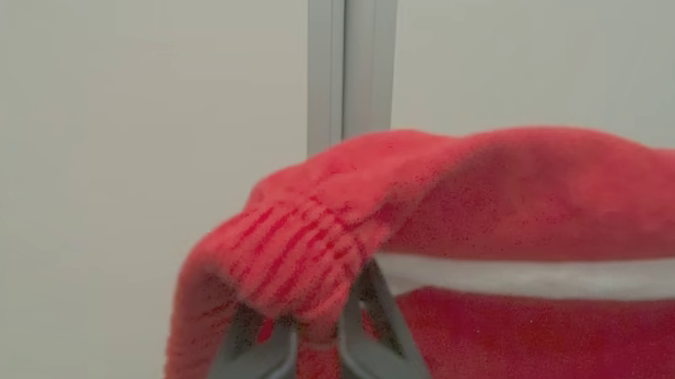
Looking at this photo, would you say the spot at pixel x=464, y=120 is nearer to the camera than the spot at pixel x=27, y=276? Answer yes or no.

no

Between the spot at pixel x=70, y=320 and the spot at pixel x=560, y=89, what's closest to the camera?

the spot at pixel x=70, y=320

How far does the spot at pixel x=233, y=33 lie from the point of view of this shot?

40.7 centimeters

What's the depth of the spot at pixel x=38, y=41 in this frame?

36.3 centimeters

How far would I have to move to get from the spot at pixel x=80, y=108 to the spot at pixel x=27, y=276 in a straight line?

11.1 centimeters

